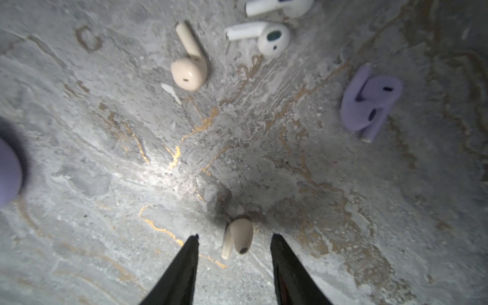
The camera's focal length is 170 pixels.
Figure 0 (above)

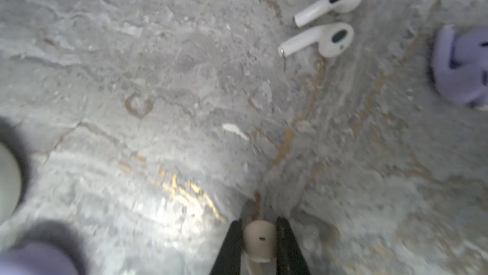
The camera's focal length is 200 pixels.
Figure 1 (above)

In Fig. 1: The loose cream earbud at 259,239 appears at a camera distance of 3.1 inches.
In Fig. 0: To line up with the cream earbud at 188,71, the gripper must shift left.
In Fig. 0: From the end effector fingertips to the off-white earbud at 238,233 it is 0.4 inches.
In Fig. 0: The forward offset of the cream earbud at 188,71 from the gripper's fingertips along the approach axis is 1.1 inches.
